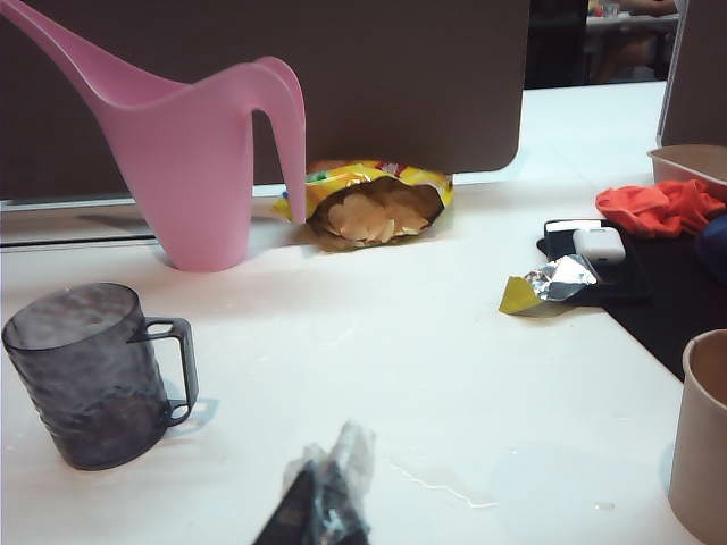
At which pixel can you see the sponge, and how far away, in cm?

There isn't a sponge in this view.

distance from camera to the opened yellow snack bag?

62.4 centimeters

